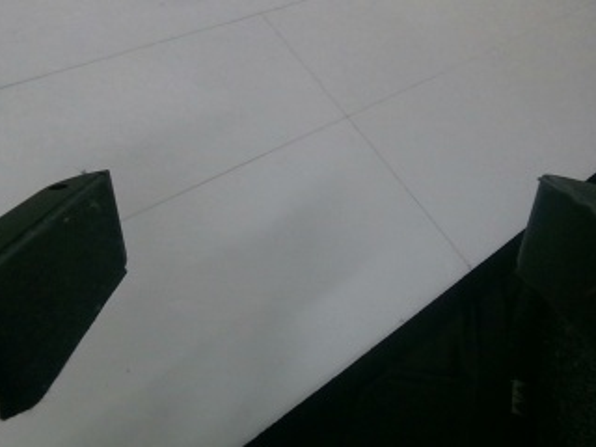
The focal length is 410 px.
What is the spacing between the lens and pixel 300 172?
209mm

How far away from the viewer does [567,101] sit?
28.1 cm

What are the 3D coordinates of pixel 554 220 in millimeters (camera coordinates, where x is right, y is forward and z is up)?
(49, 78, 1)

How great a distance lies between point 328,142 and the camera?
0.727ft

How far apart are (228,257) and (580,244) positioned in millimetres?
137

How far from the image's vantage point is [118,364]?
0.503 feet

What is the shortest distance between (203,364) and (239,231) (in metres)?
0.06

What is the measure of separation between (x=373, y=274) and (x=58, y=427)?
13.9cm

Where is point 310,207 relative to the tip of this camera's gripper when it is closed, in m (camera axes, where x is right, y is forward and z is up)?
(0.002, 0.093, 0.003)

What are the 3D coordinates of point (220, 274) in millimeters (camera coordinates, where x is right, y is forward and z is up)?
(-34, 177, -22)

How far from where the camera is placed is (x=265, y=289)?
7.02 inches

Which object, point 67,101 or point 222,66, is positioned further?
point 222,66

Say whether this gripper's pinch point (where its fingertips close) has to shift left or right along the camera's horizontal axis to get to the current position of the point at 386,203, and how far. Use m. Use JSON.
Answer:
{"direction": "right", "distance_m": 0.042}

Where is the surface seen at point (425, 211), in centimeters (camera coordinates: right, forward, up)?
(6.7, 21.5, 0.6)

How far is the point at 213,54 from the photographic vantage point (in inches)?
9.15

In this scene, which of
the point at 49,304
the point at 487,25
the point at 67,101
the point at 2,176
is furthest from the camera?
the point at 487,25

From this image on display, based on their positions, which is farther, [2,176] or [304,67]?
[304,67]

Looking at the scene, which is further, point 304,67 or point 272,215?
point 304,67

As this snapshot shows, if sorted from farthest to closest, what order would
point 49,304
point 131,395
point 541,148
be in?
point 541,148 → point 131,395 → point 49,304

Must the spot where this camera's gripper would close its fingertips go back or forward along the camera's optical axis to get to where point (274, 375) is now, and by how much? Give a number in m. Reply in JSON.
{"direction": "forward", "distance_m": 0.056}

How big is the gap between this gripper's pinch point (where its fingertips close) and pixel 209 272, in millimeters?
85

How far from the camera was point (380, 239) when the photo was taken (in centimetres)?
20.2

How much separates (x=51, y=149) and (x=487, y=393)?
27.0cm

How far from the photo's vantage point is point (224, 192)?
7.67 inches

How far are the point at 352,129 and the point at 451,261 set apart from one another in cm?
9.0

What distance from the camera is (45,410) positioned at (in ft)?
0.47
